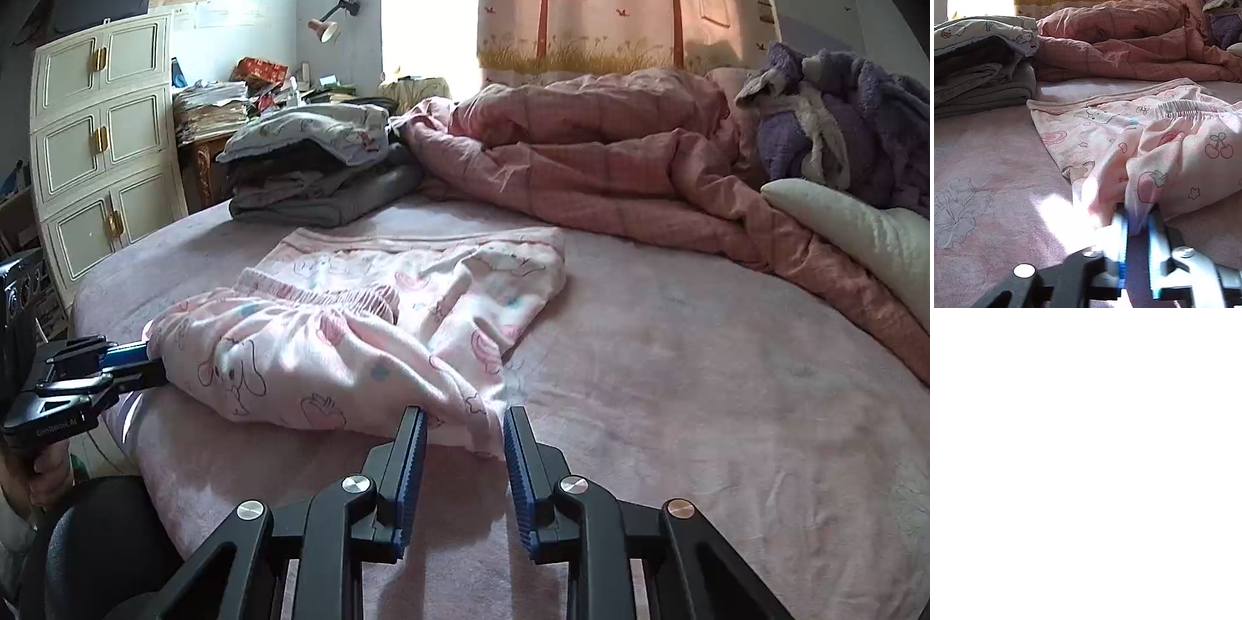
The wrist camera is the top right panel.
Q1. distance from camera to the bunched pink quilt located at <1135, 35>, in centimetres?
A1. About 53.0 centimetres.

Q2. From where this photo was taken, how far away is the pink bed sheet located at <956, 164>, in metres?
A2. About 0.200 metres from the camera.

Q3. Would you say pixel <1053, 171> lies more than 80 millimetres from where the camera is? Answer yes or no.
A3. Yes.

